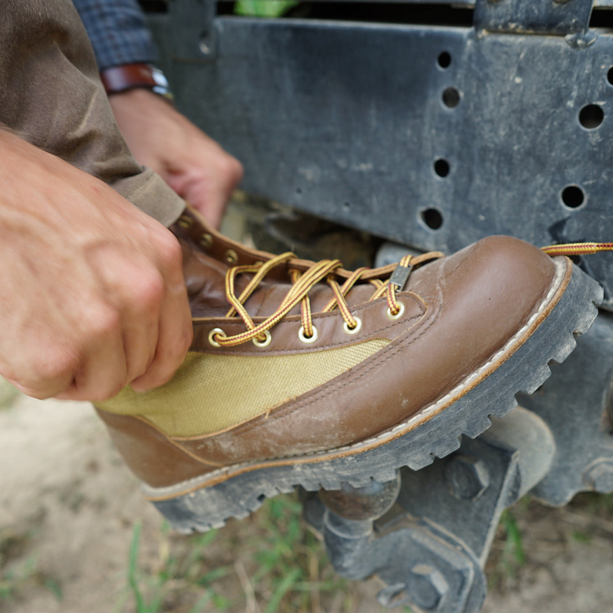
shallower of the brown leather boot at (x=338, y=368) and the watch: The brown leather boot
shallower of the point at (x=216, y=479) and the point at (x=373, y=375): The point at (x=373, y=375)
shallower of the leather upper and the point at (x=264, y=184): The leather upper
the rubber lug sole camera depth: 46.3 cm
